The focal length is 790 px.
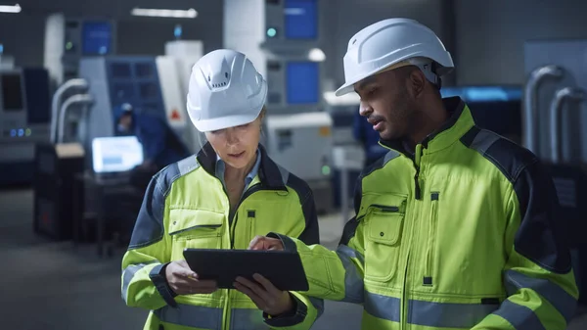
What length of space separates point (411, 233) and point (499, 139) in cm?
29

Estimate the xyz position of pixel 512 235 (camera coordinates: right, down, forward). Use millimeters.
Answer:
(471, 152, 1692)

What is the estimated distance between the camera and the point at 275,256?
1.68 metres

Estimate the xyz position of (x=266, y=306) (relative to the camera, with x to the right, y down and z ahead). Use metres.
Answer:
(-0.06, 0.32, 1.81)

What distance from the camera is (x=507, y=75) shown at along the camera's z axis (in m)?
11.8

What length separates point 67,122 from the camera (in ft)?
31.9

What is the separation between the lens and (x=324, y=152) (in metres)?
8.73

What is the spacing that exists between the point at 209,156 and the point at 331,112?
29.9 feet

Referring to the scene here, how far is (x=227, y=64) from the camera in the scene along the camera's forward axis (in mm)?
1999

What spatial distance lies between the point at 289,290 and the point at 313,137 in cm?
685

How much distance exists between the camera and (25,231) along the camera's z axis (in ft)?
28.4

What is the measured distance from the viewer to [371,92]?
1.85 meters

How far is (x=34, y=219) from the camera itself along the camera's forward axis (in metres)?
8.43

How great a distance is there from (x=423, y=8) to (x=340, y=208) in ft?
16.8

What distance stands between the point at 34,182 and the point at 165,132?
158cm

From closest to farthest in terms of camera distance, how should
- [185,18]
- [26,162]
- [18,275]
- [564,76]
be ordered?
[564,76] < [18,275] < [26,162] < [185,18]

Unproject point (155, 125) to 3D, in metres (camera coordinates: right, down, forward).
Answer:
(-1.37, -0.39, 7.75)

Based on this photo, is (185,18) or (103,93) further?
(185,18)

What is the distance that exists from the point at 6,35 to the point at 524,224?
1412 centimetres

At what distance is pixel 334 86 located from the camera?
11930mm

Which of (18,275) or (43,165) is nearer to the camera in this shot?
(18,275)

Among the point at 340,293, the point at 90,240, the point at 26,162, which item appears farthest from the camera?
the point at 26,162

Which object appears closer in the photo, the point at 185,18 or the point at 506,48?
the point at 506,48
